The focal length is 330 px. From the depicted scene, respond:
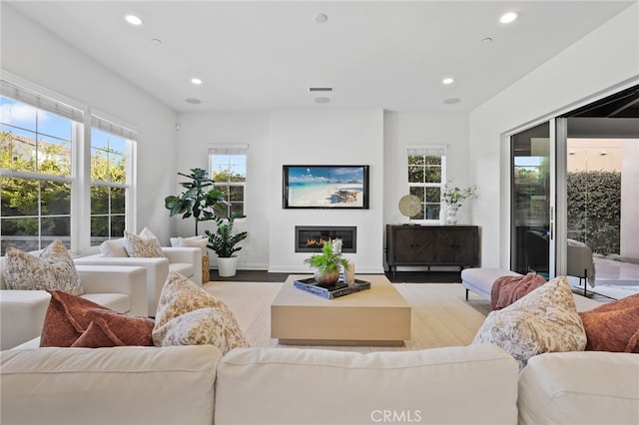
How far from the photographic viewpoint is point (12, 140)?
116 inches

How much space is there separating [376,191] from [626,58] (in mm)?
3416

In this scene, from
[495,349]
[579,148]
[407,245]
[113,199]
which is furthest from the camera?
[407,245]

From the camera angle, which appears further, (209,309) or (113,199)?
(113,199)

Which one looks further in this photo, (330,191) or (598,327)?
(330,191)

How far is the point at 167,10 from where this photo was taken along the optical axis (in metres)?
2.81

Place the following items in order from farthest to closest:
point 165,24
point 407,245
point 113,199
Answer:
point 407,245, point 113,199, point 165,24

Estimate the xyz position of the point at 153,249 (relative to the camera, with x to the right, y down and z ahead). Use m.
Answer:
(-1.91, 0.43, 3.79)

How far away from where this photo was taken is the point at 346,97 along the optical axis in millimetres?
4992

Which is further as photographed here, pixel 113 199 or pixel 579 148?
pixel 113 199

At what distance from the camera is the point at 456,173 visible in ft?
19.4

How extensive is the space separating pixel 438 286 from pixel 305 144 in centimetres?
312

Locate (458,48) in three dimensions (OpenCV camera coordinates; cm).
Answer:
(146, -172, 345)

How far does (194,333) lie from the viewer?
96cm

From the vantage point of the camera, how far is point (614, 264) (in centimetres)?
346

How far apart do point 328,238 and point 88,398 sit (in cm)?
500

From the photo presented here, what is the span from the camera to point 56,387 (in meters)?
0.76

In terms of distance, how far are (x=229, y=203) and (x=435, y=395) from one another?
560 centimetres

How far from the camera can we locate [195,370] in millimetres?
797

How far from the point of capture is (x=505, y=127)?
15.2 feet

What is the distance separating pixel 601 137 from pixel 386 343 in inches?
126

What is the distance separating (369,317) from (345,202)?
129 inches

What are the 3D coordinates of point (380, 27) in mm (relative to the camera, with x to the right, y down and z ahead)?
(568, -1713, 3051)
